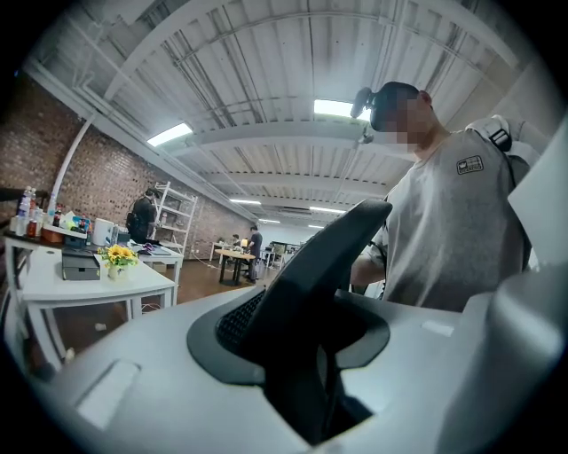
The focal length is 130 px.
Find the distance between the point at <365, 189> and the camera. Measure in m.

Depth: 3.08m.

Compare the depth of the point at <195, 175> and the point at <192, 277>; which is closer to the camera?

The point at <192, 277> is nearer the lens.

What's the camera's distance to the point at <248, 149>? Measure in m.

Around 2.64m.

